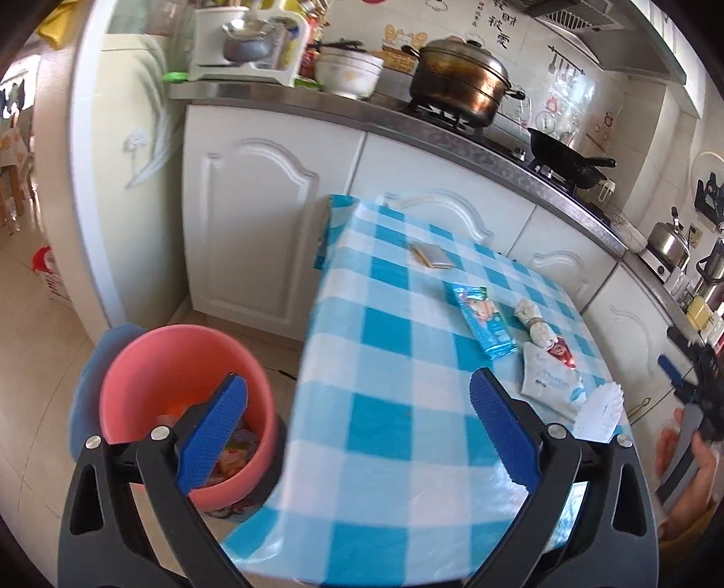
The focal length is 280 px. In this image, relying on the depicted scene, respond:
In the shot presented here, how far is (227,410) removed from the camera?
9.0 centimetres

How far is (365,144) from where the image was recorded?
480 millimetres

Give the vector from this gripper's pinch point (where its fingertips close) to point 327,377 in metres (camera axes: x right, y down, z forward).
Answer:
(-0.025, 0.036, 0.099)

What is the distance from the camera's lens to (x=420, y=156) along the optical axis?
1.597ft

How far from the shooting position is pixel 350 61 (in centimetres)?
37.4

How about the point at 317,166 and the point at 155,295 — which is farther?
the point at 155,295

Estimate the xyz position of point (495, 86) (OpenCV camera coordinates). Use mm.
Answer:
(346, -524, 483)

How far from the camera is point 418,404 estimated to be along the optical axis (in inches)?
9.25

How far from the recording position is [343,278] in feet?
1.111

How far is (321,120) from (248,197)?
0.771 ft

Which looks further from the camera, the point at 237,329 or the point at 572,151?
the point at 237,329

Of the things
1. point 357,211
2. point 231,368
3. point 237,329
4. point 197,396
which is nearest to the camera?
point 231,368

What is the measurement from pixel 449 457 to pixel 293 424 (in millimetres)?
135

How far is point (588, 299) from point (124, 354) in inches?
43.86

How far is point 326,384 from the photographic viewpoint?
8.81 inches

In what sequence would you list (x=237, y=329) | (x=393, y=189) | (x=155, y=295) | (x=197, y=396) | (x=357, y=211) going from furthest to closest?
(x=237, y=329), (x=155, y=295), (x=393, y=189), (x=357, y=211), (x=197, y=396)

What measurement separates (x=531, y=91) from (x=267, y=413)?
1276 millimetres

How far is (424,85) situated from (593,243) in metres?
0.619

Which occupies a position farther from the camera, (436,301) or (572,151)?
(572,151)

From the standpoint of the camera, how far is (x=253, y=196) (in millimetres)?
558

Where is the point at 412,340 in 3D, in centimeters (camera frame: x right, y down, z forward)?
(6.0, 4.9, 29.4)

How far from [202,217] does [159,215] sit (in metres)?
0.153

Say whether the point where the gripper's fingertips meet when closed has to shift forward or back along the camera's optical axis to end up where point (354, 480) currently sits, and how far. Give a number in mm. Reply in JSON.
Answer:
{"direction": "forward", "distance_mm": 38}

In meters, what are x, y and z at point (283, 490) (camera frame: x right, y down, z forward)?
(-0.050, 0.132, 0.149)

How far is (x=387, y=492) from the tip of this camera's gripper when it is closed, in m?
0.118

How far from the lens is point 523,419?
7.1cm

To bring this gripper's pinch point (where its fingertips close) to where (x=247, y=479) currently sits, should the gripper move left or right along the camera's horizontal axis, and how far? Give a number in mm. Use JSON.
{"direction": "left", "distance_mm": 103}
